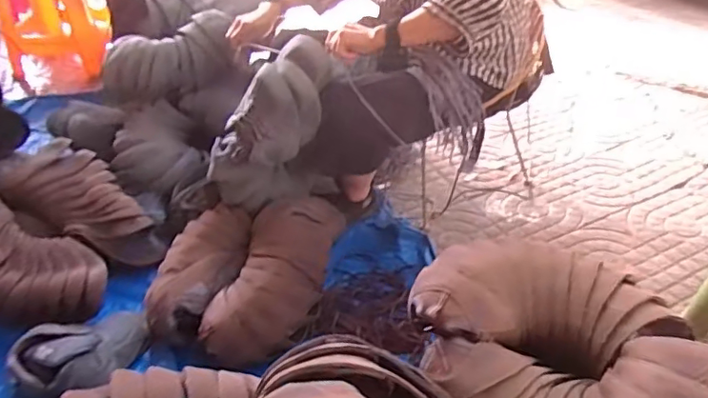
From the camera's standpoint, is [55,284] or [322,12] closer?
[55,284]

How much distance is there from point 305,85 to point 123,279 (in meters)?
0.85

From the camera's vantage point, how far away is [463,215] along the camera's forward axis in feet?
4.76

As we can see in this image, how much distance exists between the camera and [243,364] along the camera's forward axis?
3.497ft

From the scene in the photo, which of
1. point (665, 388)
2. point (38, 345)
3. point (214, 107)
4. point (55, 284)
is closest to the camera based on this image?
point (665, 388)

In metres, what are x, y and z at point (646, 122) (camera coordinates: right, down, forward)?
(1.013, -0.265, 1.803)

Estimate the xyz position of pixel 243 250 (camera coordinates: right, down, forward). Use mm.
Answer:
(-252, 119, 1259)

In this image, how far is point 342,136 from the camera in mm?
1165

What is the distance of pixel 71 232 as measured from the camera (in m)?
1.42

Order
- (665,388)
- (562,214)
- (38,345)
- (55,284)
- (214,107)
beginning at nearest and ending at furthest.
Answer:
(665,388) < (38,345) < (55,284) < (562,214) < (214,107)

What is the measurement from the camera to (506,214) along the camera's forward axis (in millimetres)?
1448

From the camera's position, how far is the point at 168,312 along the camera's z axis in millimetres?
1144

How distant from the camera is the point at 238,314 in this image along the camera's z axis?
106.7cm

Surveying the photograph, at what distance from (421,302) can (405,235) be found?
1.891ft

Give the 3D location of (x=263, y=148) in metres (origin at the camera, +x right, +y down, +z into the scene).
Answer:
(-0.192, -0.110, 1.165)

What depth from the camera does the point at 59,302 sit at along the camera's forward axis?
131.8 centimetres

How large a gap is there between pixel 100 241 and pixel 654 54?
2.45 metres

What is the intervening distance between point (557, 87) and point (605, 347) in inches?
66.36

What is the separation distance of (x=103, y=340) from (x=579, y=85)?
193.7cm

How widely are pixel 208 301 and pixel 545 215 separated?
2.906 ft

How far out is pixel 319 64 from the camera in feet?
3.51

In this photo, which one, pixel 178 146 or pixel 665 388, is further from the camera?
pixel 178 146

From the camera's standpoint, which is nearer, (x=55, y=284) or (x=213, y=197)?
(x=55, y=284)
